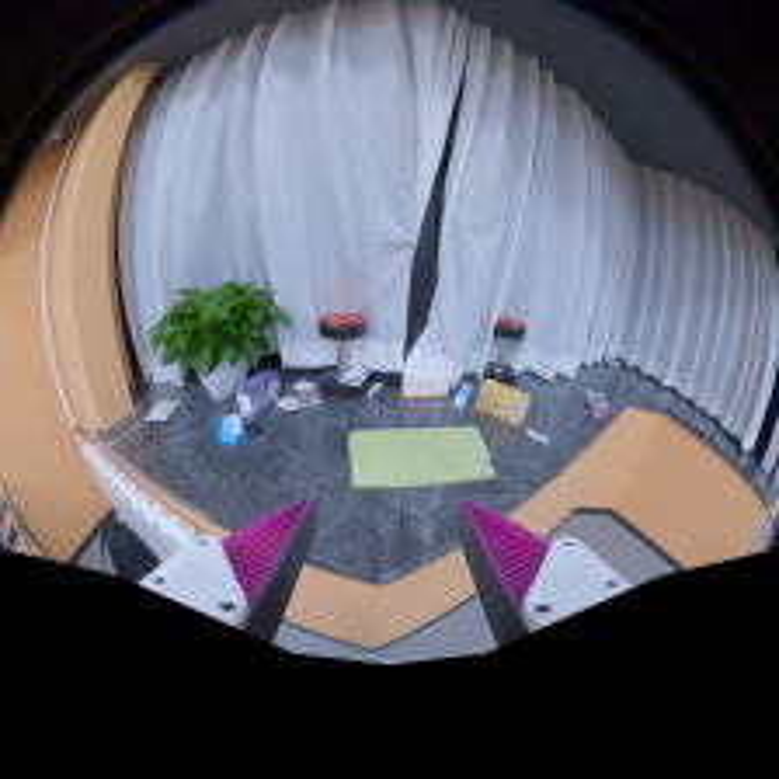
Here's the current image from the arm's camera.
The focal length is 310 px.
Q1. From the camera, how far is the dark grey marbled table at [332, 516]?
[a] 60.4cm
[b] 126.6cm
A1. [a]

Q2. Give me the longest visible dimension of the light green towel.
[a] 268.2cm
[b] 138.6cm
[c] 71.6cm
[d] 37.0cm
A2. [d]

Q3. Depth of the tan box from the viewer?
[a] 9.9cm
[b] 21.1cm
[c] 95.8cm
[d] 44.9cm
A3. [c]

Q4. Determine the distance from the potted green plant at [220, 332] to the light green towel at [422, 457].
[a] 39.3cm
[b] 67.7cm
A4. [b]

